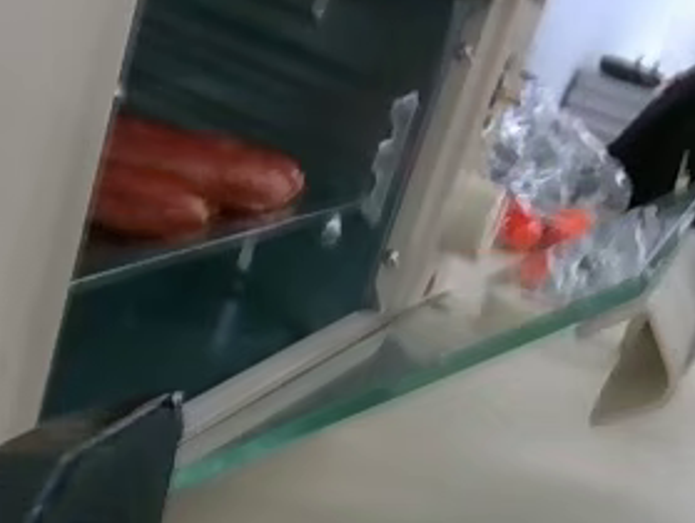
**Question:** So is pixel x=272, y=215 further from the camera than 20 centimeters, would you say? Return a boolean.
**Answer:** True

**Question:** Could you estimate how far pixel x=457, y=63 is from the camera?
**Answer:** About 41.7 centimeters

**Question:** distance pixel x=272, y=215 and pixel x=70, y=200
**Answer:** About 16.9 centimeters

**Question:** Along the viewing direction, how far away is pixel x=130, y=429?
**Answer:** About 8.7 centimeters

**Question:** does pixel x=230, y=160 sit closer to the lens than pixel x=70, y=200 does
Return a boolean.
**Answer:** False

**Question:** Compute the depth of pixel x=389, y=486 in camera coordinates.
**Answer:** About 37.3 centimeters

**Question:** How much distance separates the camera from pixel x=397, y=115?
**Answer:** About 42.3 centimeters

